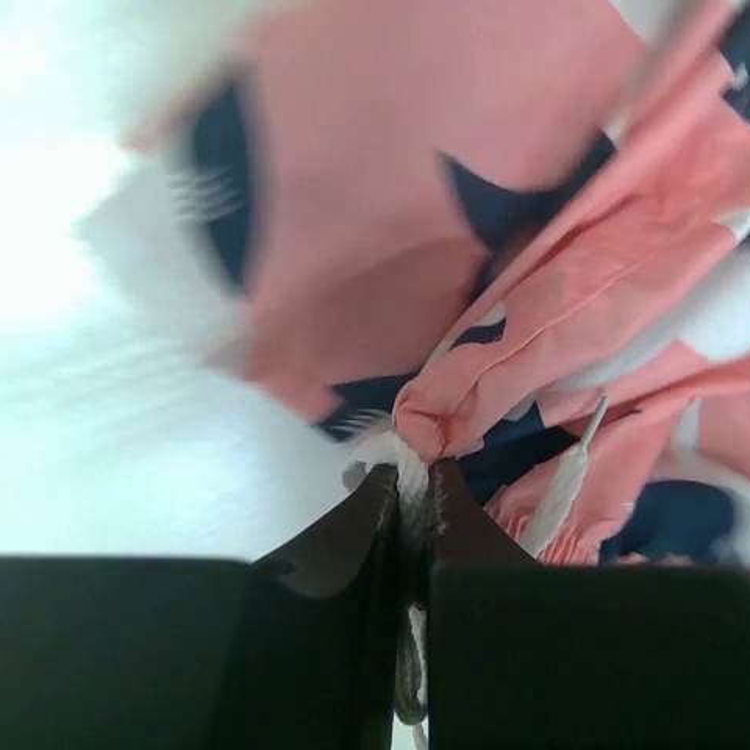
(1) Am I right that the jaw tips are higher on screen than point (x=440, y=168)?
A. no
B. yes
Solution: A.
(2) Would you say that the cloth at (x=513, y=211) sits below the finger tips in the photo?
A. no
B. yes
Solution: A.
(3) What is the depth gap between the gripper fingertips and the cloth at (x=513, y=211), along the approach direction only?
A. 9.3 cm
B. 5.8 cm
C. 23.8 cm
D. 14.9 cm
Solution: B.
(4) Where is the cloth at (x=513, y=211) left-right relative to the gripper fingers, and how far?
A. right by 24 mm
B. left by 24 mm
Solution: A.
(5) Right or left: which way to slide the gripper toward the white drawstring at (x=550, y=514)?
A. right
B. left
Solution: A.
